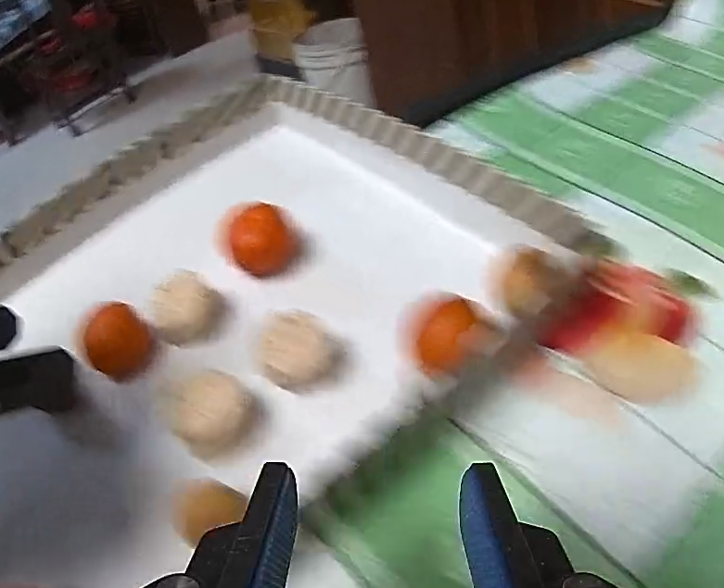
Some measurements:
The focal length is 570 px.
Q: Could you estimate how far pixel [46, 0] is from the camera, in mm? Answer in JSON.
A: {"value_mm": 2254}
Q: Between pixel [97, 155] and pixel [85, 451], what's closest to the camera? Answer in JSON.
A: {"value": "pixel [85, 451]"}
Q: For this image, determine the depth of pixel [691, 28]. (Unit: mm) Answer in JSON.
A: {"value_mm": 424}
Q: I want to know how far pixel [552, 506] is from the camera. (Unit: mm) Answer in JSON.
A: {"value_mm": 163}
Q: Along the viewing direction, how far away is pixel [156, 396], in mm? Answer in JSON.
A: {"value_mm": 218}
